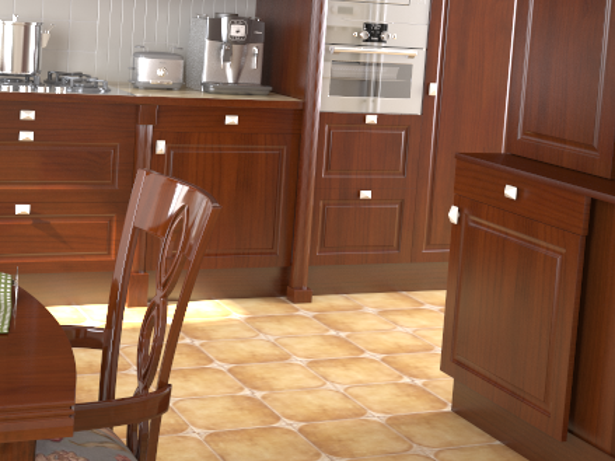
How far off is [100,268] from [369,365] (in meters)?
1.15

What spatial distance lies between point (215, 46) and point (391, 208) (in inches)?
39.5

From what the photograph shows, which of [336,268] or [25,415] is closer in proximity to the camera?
[25,415]

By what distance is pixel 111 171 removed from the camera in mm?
4683

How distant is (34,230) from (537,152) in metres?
1.97

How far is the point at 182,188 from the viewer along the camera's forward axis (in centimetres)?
186

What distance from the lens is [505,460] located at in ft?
11.4

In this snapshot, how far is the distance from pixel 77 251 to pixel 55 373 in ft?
10.5

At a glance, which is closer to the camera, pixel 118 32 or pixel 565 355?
pixel 565 355

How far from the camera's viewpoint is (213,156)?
4832mm

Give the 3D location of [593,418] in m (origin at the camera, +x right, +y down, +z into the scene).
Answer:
(0.74, 0.48, 3.24)

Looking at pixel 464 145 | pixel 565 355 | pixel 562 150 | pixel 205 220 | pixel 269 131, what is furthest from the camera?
pixel 464 145

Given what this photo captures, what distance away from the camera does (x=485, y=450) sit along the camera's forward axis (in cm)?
354

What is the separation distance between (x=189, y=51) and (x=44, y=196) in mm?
953

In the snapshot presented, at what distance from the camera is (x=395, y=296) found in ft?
17.2

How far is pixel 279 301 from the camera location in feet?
16.5

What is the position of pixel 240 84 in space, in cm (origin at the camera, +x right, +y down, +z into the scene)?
(-27, -59, 498)

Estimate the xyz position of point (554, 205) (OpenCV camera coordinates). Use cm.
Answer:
(65, -7, 326)

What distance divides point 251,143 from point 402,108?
2.27 ft

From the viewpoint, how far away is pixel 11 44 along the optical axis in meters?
4.61

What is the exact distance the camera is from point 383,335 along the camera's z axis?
4.64m

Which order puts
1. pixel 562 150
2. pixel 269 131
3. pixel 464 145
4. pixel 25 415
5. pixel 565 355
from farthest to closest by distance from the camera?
pixel 464 145
pixel 269 131
pixel 562 150
pixel 565 355
pixel 25 415

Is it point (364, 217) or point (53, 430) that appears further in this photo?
point (364, 217)
